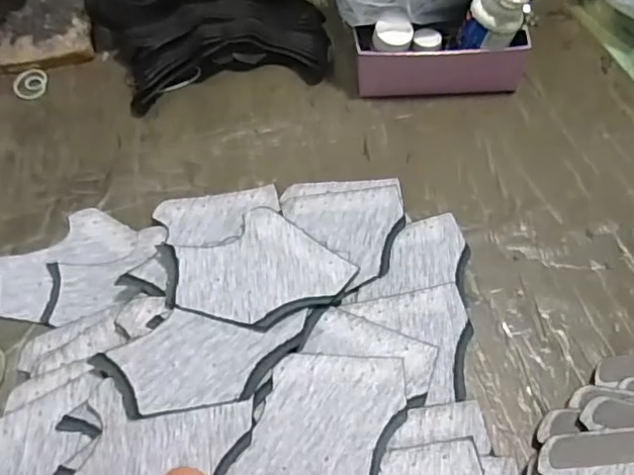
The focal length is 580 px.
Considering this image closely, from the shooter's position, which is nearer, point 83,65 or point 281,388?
point 281,388

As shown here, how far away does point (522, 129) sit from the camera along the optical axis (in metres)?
0.550

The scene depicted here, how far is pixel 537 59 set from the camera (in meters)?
0.600

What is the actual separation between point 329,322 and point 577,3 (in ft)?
1.856

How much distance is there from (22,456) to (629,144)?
549mm

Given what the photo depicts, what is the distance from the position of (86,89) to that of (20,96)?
0.062 m

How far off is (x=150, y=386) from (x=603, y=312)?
337 mm

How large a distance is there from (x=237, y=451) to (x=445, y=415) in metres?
0.141

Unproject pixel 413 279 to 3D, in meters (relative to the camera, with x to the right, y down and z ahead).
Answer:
(0.077, 0.033, 0.466)

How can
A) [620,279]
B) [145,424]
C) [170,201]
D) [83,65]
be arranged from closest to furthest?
[145,424]
[620,279]
[170,201]
[83,65]

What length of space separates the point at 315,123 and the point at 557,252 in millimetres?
254

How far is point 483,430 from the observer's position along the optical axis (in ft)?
1.310

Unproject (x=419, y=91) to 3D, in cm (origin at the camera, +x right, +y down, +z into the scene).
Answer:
(10.4, -14.9, 57.7)

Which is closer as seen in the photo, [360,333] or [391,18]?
[360,333]

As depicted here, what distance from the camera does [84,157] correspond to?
0.556m

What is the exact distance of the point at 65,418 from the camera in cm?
40.8

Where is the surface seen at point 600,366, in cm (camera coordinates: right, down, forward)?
(20.3, 9.2, 41.3)

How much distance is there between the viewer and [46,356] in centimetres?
43.7

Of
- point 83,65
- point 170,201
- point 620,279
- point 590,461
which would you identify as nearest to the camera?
point 590,461

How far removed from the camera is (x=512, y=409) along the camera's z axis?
1.346 ft

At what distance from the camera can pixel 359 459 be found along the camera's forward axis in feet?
1.273

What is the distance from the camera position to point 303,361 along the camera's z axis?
1.394ft
